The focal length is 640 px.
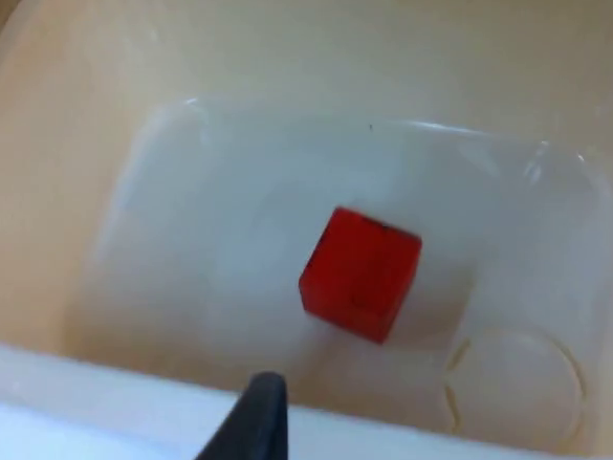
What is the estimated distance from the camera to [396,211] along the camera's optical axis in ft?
1.296

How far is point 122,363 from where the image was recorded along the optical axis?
0.363m

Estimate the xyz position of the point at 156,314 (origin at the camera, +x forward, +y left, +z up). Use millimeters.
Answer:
(376, 88, -50)

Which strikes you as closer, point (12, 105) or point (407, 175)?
point (12, 105)

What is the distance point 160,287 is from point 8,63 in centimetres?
14.7

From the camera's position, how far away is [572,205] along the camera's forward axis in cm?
38.6

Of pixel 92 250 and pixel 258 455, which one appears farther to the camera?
pixel 92 250

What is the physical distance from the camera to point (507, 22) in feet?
1.107

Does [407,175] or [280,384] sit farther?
[407,175]

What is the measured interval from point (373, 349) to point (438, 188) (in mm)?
113

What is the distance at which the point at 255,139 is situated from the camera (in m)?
0.429

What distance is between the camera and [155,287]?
0.384m

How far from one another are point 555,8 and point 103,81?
0.251m

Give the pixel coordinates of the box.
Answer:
[107,389]

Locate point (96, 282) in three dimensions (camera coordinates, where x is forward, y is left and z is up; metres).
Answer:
(0.388, 0.126, -0.032)

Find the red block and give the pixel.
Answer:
(359, 274)

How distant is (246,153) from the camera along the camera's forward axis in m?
0.424

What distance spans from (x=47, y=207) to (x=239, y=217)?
0.362ft

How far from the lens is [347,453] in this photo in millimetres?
193
